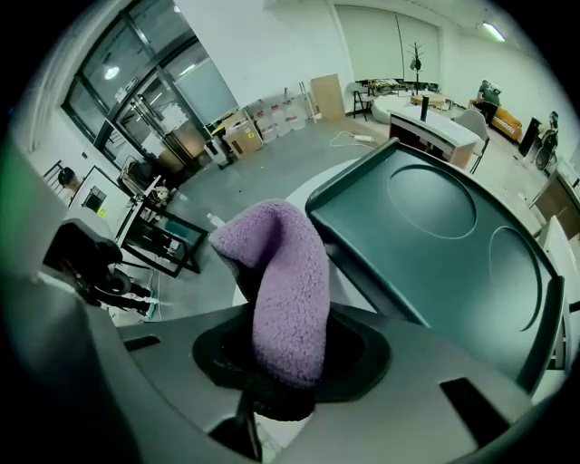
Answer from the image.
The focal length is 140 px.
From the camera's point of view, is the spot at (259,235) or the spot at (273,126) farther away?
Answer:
My answer is the spot at (273,126).
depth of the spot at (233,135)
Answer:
Depth: 1.86 meters.
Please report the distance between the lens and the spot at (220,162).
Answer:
About 2.20 meters from the camera.
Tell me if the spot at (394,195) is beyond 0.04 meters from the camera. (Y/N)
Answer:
Y.
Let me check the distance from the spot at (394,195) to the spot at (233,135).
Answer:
My estimate is 2.60 meters.
